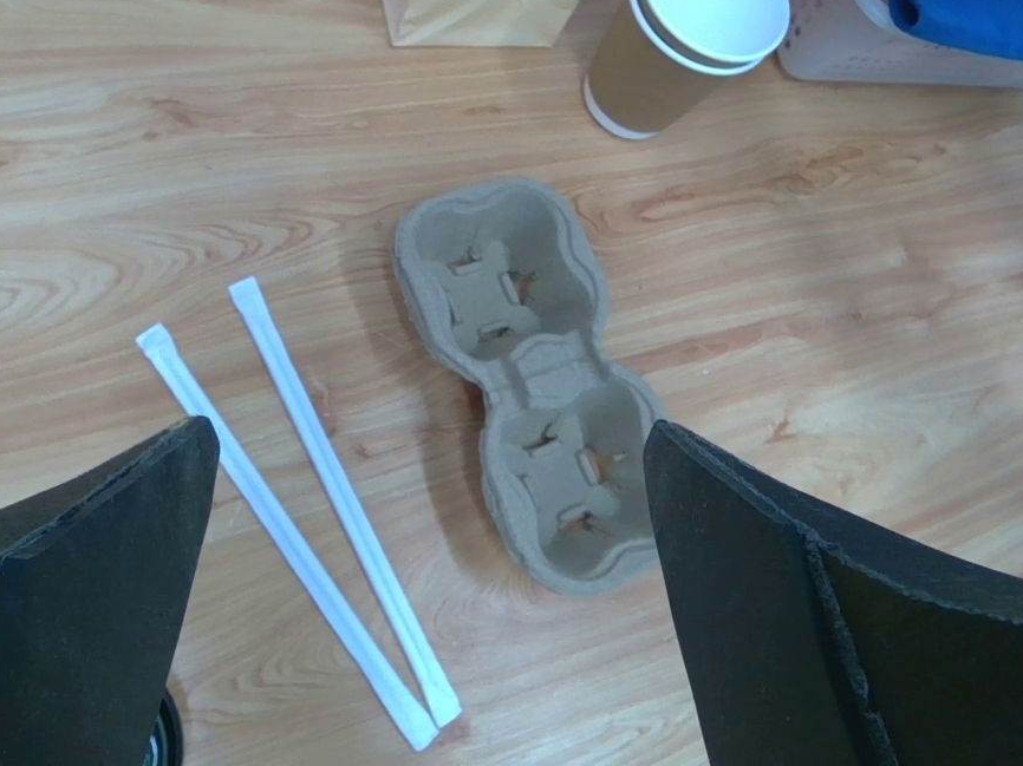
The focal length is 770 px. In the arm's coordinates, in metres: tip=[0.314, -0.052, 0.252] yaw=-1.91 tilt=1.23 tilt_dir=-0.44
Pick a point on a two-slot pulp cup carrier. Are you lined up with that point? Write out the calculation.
Two-slot pulp cup carrier: at (528, 386)
Going straight down, the gripper lands at: (300, 547)
Gap right in the image ≈ 0.101 m
Gap up in the image ≈ 0.076 m
Image right, in the arm's axes = (cos(yaw), sin(yaw)) = (cos(-1.91), sin(-1.91)) = (-0.333, -0.943)
Image up, in the arm's axes = (-sin(yaw), cos(yaw)) = (0.943, -0.333)
Move = gap right · image right + gap up · image up = 0.101 · (-0.333, -0.943) + 0.076 · (0.943, -0.333) = (0.038, -0.121) m
New position = tip + move = (0.314, -0.052) + (0.038, -0.121) = (0.352, -0.173) m
Distance to move = √(0.038² + (-0.121)²) = 0.127 m
Lined up (within 0.02 m)? 0.127 ≥ 0.02, so no
